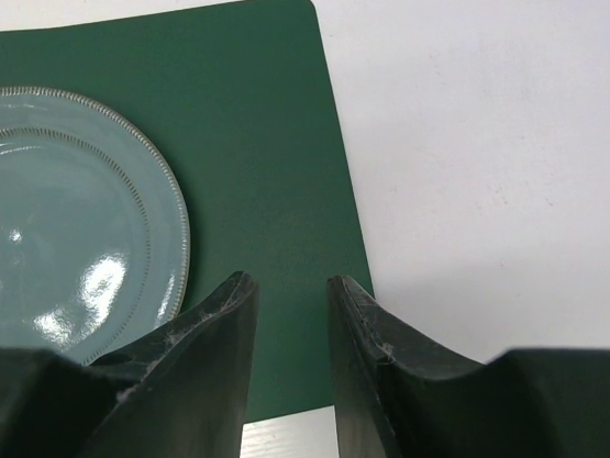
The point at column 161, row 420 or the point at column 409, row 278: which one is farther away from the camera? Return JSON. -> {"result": "point at column 409, row 278"}
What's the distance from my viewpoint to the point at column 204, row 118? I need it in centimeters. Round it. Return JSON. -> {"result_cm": 31}
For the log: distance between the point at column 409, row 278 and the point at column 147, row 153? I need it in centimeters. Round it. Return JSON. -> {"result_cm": 20}
